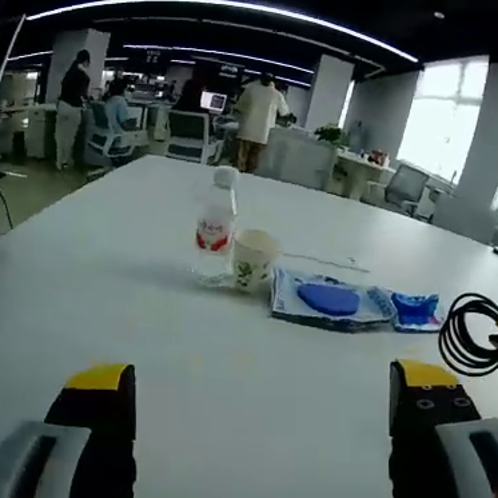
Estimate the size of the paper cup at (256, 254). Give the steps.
Physical size ≈ 9.1 cm
Edge pixels: (256, 230), (256, 289)
Apparent size = 289 - 230 = 59 px
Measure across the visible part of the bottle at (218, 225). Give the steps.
Physical size ≈ 4.9 cm
Edge pixels: (198, 224), (233, 227)
Apparent size = √((233 - 198)² + (227 - 224)²) = 35 px
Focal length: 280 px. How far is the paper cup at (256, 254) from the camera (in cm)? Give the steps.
Distance from the camera = focal length · physical size / apparent size = 280 · 9.1 / 59 = 43.2 cm
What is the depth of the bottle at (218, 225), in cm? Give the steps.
Distance from the camera = focal length · physical size / apparent size = 280 · 4.9 / 35 = 39.2 cm
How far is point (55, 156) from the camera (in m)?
3.02
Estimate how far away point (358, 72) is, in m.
5.40
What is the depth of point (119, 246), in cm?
45.0
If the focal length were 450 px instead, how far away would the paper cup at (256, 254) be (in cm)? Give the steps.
Distance from the camera = focal length · physical size / apparent size = 450 · 9.1 / 59 = 69.4 cm
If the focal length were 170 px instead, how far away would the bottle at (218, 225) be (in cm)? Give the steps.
Distance from the camera = focal length · physical size / apparent size = 170 · 4.9 / 35 = 23.8 cm
